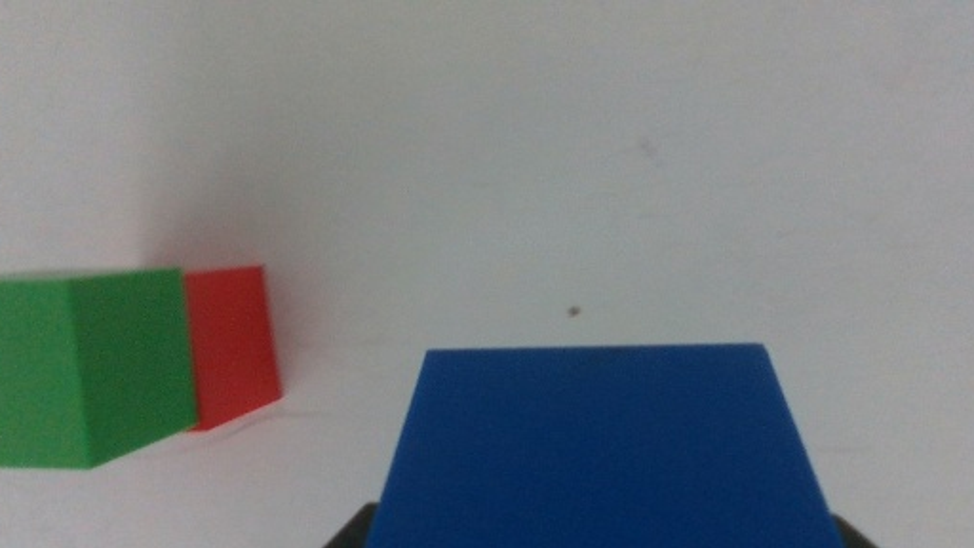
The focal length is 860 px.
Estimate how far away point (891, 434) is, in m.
0.28
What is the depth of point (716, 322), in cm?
28.9
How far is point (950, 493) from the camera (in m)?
0.28
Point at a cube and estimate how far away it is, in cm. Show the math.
Location: (605, 499)
Opposite edges: (375, 514), (830, 514)
Size in pixels = 830 - 375 = 455 px
Actual size ≈ 5.4 cm
Distance from the camera = focal length × actual size / size in pixels = 860 × 5.4 / 455 = 10.2 cm
